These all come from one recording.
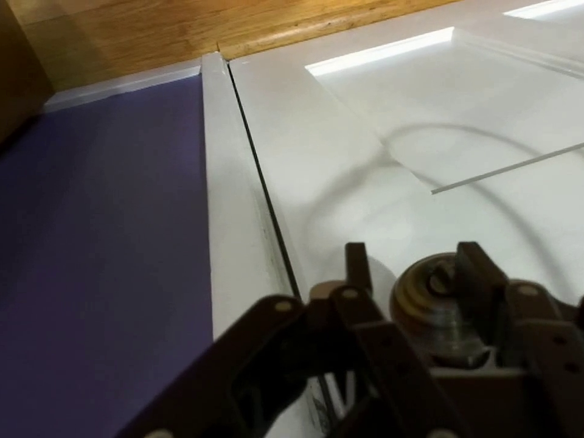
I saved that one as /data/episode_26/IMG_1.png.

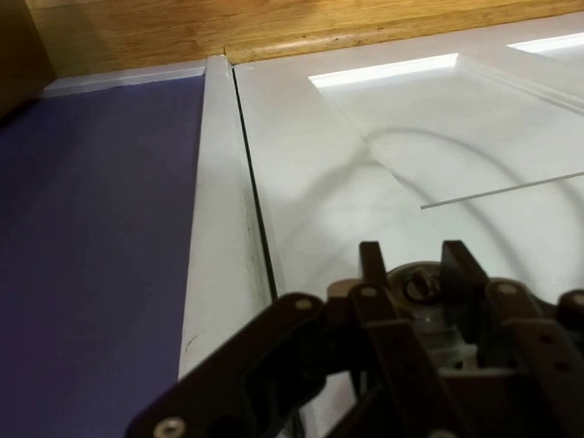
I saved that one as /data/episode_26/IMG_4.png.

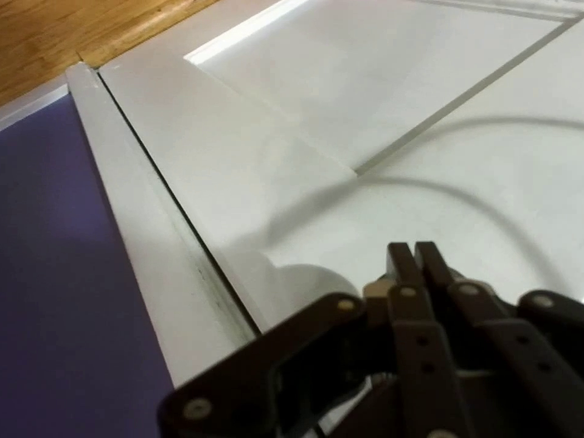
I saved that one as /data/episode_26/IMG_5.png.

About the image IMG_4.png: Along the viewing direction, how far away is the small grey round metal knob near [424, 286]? about 6.8 in
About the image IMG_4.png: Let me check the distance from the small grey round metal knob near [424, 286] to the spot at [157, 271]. about 8.6 in
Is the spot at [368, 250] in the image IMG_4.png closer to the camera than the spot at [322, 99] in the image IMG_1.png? yes
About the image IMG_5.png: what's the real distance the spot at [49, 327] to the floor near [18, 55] about 26.5 in
